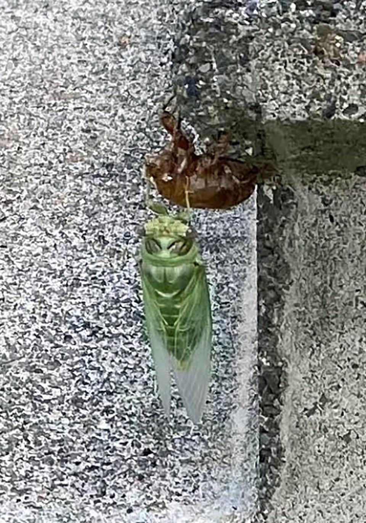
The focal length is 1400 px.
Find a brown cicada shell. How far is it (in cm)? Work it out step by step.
Pixel: (202, 172)
Edges: (148, 160), (254, 187)
Span in pixels = √((254 - 148)² + (187 - 160)²) = 109 px
Actual span ≈ 2.5 cm
Distance from the camera = focal length × actual span / span in pixels = 1400 × 2.5 / 109 = 32.1 cm
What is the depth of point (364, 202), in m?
0.314
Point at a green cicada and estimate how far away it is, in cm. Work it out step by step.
Pixel: (177, 311)
Edges: (166, 214), (194, 422)
Span in pixels = √((194 - 166)² + (422 - 214)²) = 210 px
Actual span ≈ 5.1 cm
Distance from the camera = focal length × actual span / span in pixels = 1400 × 5.1 / 210 = 34.0 cm
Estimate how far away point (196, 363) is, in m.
0.346
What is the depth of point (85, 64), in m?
0.377
